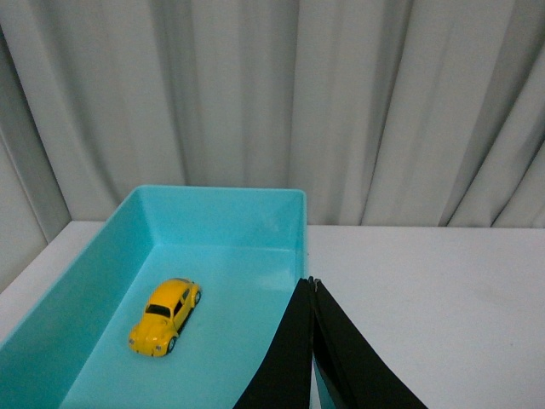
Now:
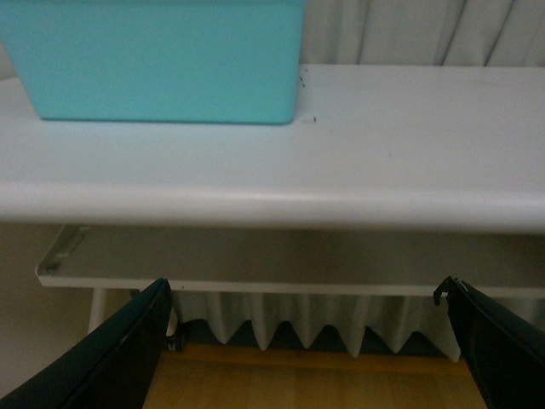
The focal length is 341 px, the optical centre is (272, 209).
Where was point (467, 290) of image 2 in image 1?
on the gripper
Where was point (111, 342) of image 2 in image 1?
on the gripper
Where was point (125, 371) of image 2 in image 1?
on the gripper
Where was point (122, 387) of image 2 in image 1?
on the gripper
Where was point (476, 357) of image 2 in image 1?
on the gripper
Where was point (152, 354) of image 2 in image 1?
on the gripper
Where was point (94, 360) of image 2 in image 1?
on the gripper
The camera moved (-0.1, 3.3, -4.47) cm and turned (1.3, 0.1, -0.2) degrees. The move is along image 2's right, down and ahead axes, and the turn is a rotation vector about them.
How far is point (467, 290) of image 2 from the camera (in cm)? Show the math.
Same point in image 1: it moves with the camera, so can't triangulate
Depth ≈ 9.1 cm
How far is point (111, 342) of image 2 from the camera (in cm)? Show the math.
Same point in image 1: it moves with the camera, so can't triangulate
Depth ≈ 7.2 cm
